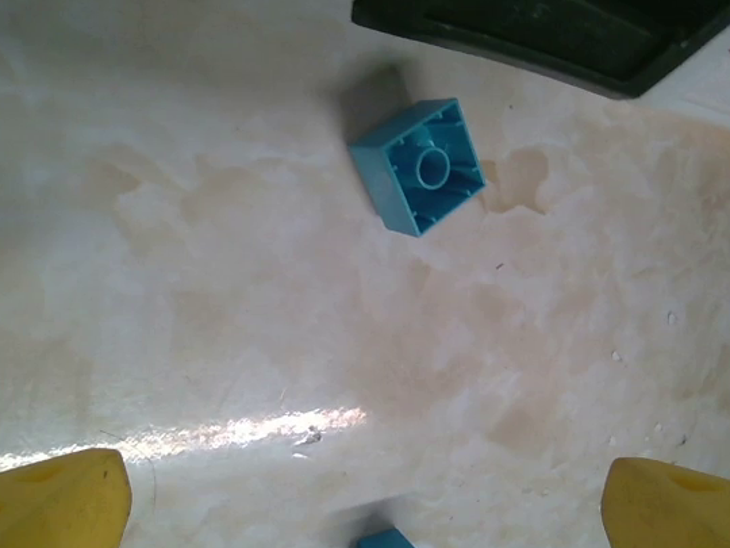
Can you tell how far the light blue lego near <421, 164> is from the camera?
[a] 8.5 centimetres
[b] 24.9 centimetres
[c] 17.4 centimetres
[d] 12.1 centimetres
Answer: c
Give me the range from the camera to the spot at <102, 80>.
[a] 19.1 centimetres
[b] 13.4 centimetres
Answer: b
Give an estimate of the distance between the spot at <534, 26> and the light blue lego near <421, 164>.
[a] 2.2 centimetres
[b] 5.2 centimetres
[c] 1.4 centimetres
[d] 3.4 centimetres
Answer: b
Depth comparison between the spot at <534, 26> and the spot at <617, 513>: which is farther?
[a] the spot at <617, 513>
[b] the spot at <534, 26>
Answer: b
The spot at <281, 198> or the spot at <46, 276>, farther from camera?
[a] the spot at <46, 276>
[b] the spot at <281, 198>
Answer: b
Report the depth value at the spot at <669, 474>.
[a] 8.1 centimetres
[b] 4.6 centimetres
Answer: a
